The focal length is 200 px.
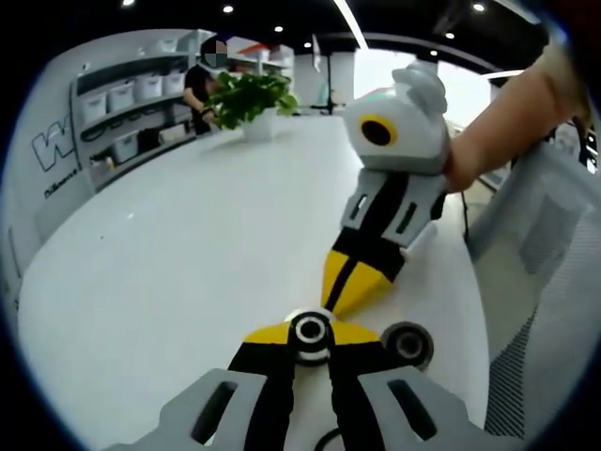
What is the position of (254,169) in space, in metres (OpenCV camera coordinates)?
(-0.120, -0.137, 0.421)

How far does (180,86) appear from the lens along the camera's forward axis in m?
1.415

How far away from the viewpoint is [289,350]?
0.082 m

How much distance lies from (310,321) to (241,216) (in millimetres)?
188

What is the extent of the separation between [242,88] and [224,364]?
0.744 metres

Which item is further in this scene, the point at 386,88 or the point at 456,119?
the point at 456,119

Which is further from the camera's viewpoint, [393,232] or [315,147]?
[315,147]

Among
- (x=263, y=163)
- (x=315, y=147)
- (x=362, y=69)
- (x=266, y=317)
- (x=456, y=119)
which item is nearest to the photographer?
(x=266, y=317)

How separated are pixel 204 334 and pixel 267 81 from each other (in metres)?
0.751

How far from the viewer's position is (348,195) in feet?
1.001

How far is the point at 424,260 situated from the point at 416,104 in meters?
0.158

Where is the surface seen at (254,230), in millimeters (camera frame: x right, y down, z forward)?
(-65, 0, 239)

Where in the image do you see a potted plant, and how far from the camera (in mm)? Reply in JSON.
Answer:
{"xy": [252, 103], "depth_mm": 576}

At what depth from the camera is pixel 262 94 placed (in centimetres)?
56.0

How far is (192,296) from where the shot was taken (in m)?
0.159

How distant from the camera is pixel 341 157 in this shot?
1.555ft

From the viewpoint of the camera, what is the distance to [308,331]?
0.121 meters

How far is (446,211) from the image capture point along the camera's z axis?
268mm
